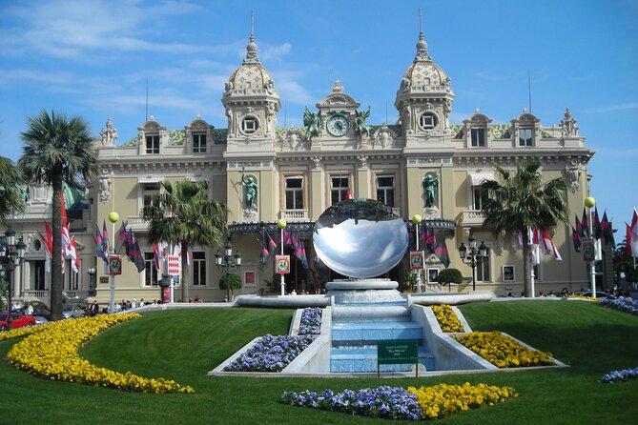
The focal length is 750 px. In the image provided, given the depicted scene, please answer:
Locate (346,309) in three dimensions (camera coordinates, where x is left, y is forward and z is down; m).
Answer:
(-1.05, 28.53, 3.67)

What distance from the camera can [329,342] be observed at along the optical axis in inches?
975

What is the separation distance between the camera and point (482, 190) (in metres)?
55.2

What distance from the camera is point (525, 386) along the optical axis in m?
16.0

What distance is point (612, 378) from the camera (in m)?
15.4

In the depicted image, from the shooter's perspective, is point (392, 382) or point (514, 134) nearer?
point (392, 382)

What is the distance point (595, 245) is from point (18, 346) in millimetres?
26068

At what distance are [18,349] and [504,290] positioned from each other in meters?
38.8

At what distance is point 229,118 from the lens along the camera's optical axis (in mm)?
55438

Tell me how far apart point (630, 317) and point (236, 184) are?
32550 millimetres

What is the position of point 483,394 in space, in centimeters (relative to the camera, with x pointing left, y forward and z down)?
(-316, 1444, 348)

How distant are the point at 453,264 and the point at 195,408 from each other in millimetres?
41558

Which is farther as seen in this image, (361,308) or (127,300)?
(127,300)

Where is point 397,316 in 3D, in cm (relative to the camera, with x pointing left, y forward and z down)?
(-296, 2847, 395)

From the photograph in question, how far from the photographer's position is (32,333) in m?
27.8

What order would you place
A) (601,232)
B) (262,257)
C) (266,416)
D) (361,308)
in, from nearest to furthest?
1. (266,416)
2. (361,308)
3. (601,232)
4. (262,257)

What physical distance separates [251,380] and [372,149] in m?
38.1

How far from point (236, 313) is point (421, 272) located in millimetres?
25375

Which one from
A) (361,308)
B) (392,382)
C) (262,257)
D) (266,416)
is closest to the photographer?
(266,416)

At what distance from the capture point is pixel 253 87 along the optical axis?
55.6 meters

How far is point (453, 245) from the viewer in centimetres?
5409

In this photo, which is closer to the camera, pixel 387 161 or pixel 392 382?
pixel 392 382

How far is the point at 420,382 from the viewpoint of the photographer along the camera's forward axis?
56.5 feet
